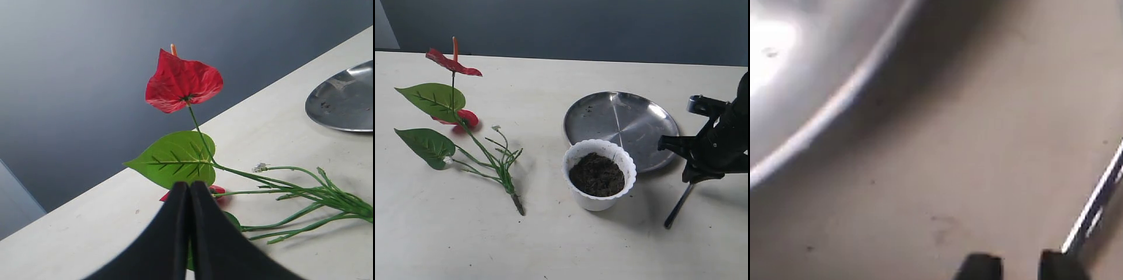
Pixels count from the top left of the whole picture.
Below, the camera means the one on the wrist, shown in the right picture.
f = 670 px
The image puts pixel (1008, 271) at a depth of 15.4 cm.
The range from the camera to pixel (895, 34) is 14.5 cm.
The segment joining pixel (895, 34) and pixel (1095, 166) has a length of 5.2 cm.
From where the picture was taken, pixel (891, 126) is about 15.3 cm away.
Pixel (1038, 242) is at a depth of 15.1 cm.
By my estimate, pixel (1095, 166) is 14.5 cm from the camera.
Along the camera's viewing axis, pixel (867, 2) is 14.5 cm out.
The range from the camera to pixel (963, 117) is 14.9 cm.
